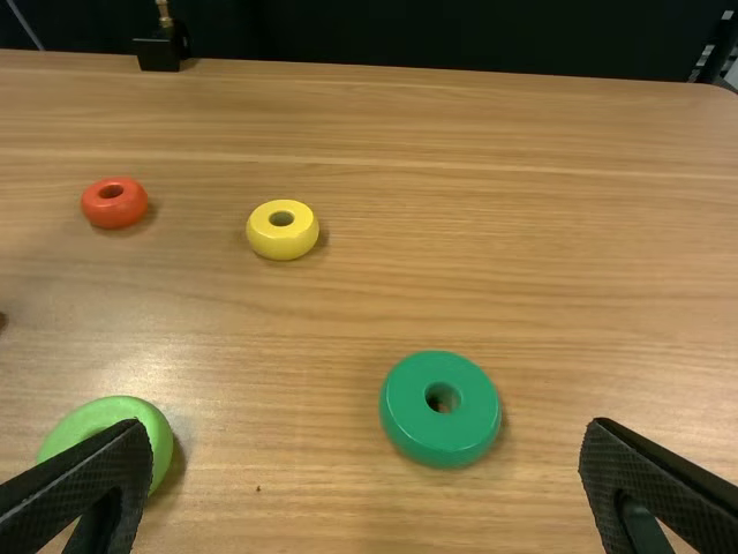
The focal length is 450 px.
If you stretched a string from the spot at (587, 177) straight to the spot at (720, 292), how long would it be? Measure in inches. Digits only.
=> 5.6
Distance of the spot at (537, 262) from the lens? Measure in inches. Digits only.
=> 12.2
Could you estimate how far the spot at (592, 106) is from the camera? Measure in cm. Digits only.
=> 49.3
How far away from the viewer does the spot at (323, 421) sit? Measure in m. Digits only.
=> 0.220
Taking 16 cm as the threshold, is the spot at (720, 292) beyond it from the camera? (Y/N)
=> Y
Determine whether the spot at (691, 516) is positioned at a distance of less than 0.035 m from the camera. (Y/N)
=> N
